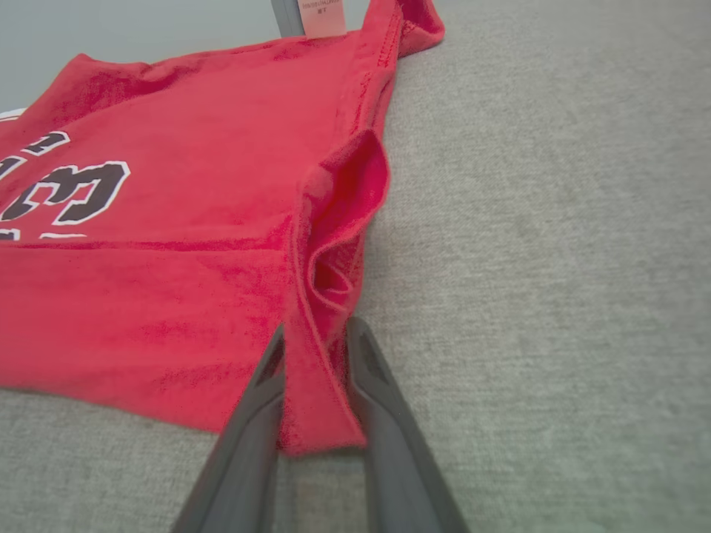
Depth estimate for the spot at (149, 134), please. 19.2 cm
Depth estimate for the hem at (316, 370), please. 7.4 cm
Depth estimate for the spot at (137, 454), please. 8.8 cm
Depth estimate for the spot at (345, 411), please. 7.3 cm
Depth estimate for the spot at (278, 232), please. 12.1 cm
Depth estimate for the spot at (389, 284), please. 10.7 cm
